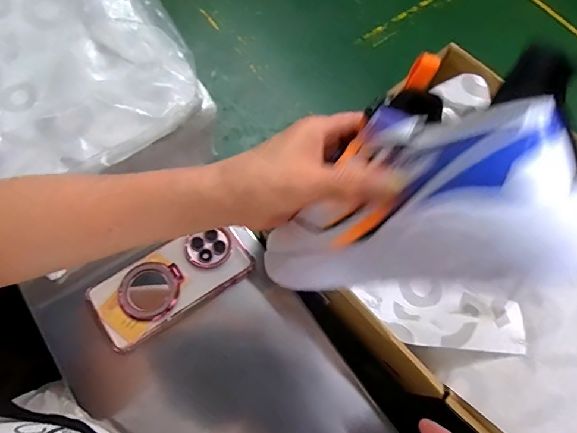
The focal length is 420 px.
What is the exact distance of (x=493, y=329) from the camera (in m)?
0.344

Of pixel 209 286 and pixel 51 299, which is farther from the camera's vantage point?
pixel 51 299

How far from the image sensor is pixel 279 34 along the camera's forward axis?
640 millimetres

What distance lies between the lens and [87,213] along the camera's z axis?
277 mm

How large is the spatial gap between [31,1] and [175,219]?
35.4 centimetres

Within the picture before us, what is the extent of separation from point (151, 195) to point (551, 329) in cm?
31.9

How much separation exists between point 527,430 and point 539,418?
12 millimetres

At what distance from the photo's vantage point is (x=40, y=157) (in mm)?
393

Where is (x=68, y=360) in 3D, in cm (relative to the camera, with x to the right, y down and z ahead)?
(-27.2, 17.9, 52.2)

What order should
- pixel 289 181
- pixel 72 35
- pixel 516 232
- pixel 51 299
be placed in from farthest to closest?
pixel 51 299, pixel 72 35, pixel 289 181, pixel 516 232

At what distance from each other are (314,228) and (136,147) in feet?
0.733

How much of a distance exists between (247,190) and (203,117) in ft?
0.700

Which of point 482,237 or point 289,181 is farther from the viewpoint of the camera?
point 289,181

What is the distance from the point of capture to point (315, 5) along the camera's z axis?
0.664 meters

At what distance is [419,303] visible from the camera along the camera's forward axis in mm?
426

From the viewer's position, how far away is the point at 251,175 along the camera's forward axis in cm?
25.1

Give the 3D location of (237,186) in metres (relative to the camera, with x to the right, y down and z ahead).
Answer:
(-0.031, -0.018, 0.254)

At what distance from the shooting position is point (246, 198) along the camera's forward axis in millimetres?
257

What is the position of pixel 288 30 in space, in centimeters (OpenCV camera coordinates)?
(0.0, -28.6, 64.6)

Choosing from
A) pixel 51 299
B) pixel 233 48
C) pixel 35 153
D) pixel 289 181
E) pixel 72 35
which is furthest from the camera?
pixel 233 48

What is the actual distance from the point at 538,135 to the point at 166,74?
0.341 m

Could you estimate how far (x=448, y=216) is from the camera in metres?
0.198

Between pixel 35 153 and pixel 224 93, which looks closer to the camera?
pixel 35 153
